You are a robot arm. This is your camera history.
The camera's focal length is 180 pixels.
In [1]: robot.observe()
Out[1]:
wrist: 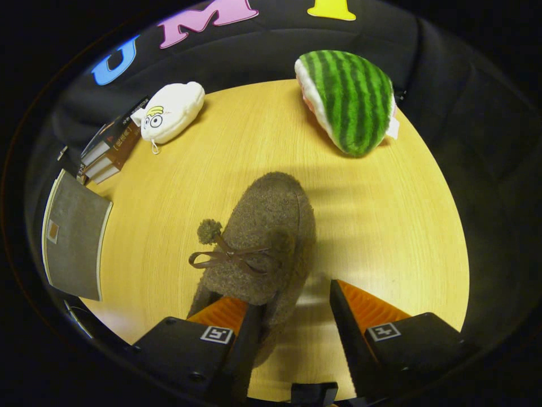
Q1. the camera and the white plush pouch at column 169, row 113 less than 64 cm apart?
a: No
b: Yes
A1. b

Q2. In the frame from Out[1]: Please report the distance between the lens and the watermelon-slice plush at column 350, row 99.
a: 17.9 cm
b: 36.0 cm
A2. a

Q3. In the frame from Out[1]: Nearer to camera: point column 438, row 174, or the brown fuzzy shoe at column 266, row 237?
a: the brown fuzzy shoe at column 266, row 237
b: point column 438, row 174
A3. a

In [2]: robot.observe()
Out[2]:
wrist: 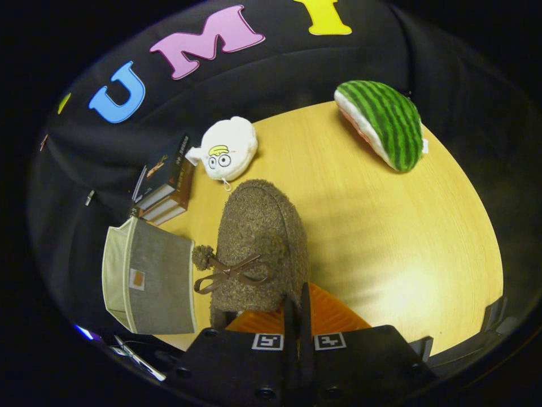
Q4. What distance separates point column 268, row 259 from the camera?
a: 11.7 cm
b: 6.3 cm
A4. a

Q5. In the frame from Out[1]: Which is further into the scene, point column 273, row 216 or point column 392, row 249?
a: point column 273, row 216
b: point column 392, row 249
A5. b

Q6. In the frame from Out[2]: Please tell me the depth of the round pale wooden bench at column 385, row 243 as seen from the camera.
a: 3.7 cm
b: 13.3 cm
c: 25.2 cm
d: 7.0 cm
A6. c

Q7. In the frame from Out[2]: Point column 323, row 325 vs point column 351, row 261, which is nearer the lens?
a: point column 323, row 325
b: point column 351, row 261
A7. a

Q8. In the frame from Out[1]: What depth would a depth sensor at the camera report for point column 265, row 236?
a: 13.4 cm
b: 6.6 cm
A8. a

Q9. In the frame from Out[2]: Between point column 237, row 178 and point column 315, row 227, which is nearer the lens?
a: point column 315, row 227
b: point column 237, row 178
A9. a

